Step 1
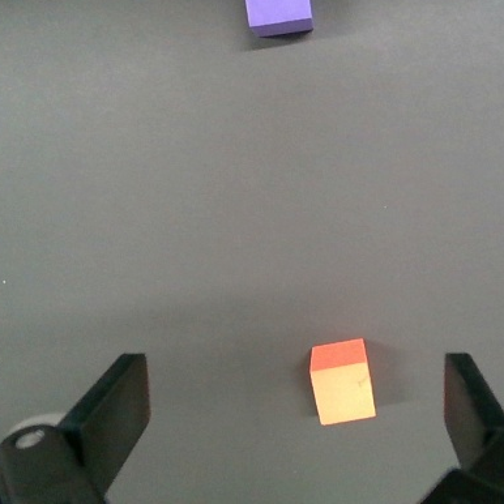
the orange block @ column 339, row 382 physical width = 63 mm
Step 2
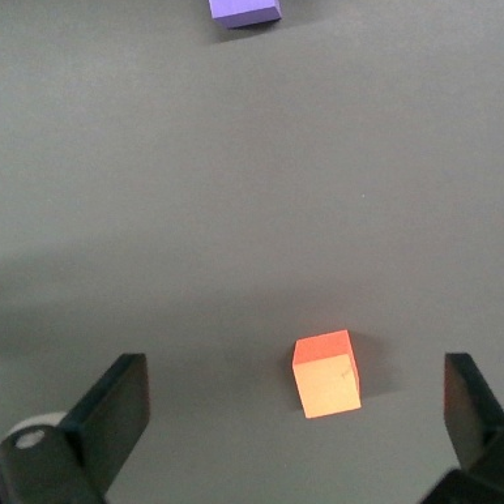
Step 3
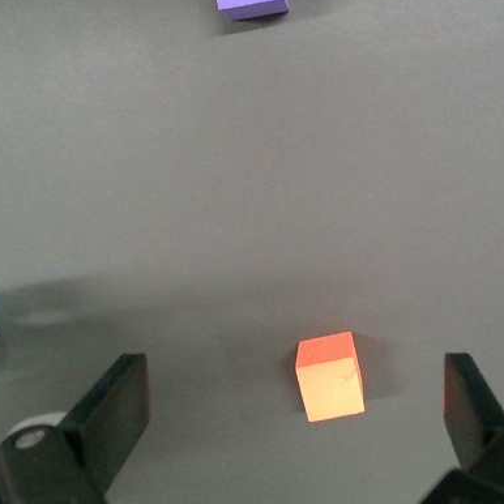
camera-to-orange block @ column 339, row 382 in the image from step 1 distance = 540 mm
